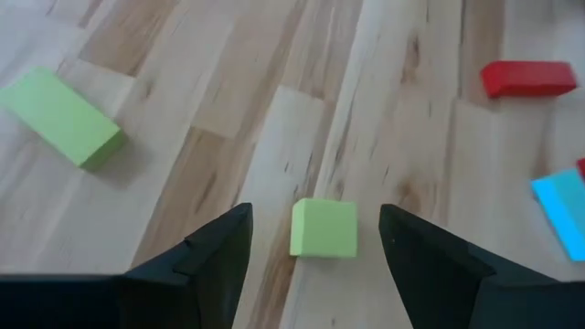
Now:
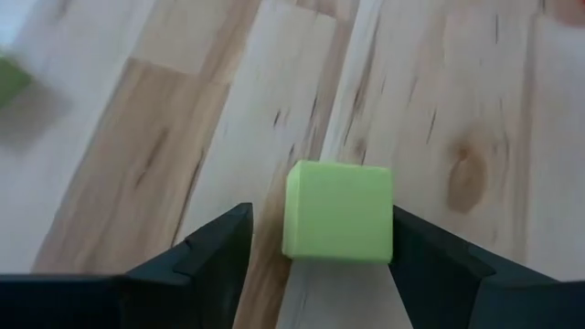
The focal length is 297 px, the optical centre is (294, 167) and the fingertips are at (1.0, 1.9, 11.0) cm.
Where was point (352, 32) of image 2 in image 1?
[335, 110]
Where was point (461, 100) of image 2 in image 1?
[405, 157]
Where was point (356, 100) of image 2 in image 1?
[337, 156]
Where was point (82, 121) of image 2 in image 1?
[161, 167]
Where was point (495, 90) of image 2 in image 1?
[427, 150]
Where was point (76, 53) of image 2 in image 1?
[157, 122]
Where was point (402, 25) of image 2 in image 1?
[368, 106]
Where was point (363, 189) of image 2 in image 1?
[341, 214]
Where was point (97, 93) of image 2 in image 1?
[170, 149]
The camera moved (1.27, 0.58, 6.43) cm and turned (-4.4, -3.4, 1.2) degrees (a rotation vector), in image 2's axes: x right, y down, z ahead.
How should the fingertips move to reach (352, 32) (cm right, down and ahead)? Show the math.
In image 1: (335, 110)
Lens distortion: small
With the camera's turn undone = (335, 110) rotated by (4.4, 3.4, -1.2) degrees = (353, 84)
Parallax in y = 84 - 32 = 52 px
Pixels from centre = 84 - 167 = -83 px
Depth = (focal length * move down - pixels from centre * move ahead) / parallax = (297 * 0.58 - (-83) * 6.43) / 52 = (172.26 - (-533.69)) / 52 = 705.95 / 52 = 13.6 cm
Right of the camera = (x - centre x) * depth / focal length = (352 - 294) * 13.6 / 297 = 2.7 cm
Down from the camera = (y - centre y) * depth / focal length = (32 - 167) * 13.6 / 297 = -6.2 cm
From the fingertips = (right, down, depth) - fingertips = (2.7, -6.2, 13.6) - (1.0, 1.9, 11.0) = (1.7, -8.1, 2.6) cm
Would closing now pinch that exact spot? no
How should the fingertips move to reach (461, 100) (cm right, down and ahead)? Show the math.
In image 1: (405, 157)
Lens distortion: small
With the camera's turn undone = (405, 157) rotated by (4.4, 3.4, -1.2) degrees = (426, 131)
Parallax in x = 426 - 461 = -35 px
Pixels from centre = 426 - 294 = 132 px
Depth = (focal length * move right - pixels from centre * move ahead) / parallax = (297 * 1.27 - 132 * 6.43) / (-35) = (377.19 - 848.76) / (-35) = -471.57 / (-35) = 13.5 cm
Right of the camera = (x - centre x) * depth / focal length = (461 - 294) * 13.5 / 297 = 7.6 cm
Down from the camera = (y - centre y) * depth / focal length = (100 - 167) * 13.5 / 297 = -3.0 cm
From the fingertips = (right, down, depth) - fingertips = (7.6, -3.0, 13.5) - (1.0, 1.9, 11.0) = (6.6, -4.9, 2.5) cm
Would closing now pinch that exact spot? no
